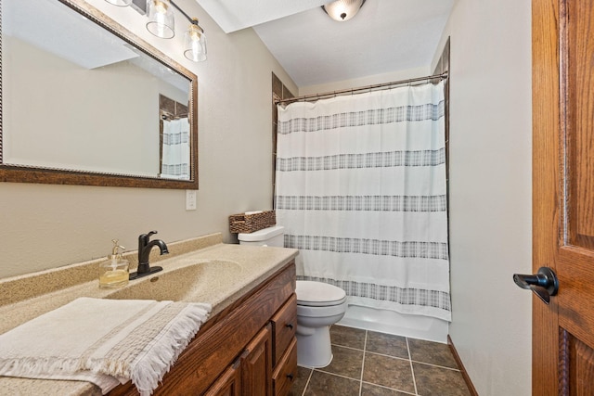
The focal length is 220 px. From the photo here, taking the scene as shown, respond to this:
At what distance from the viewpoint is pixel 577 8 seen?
0.44m

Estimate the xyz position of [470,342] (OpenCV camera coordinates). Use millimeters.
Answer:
(1001, 837, 1292)

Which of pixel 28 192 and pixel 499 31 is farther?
pixel 499 31

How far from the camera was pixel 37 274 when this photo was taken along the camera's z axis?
683mm

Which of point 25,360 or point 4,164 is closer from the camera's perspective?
point 25,360

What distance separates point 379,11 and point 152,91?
5.33 ft

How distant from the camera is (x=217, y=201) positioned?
146 centimetres

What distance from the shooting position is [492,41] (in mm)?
1021

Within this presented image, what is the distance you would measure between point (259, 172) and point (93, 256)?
4.23 ft

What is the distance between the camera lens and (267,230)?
171cm

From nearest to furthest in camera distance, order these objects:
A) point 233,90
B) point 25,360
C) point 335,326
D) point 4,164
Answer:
point 25,360 < point 4,164 < point 233,90 < point 335,326

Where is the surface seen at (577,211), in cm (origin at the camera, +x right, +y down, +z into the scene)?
(56, 3, 45)

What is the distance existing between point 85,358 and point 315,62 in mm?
2520

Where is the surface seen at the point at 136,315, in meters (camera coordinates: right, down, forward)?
(-0.36, 0.27, 0.51)

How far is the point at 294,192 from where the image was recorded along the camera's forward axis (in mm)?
2105

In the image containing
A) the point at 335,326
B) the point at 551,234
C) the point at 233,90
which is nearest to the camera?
the point at 551,234

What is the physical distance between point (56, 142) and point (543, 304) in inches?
57.4

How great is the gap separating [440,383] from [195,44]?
2341mm

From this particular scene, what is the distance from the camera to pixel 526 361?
30.9 inches

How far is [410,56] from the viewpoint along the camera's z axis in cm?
212

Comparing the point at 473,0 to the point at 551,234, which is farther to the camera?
the point at 473,0

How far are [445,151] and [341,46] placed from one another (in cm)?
127

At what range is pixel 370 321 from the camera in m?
1.90
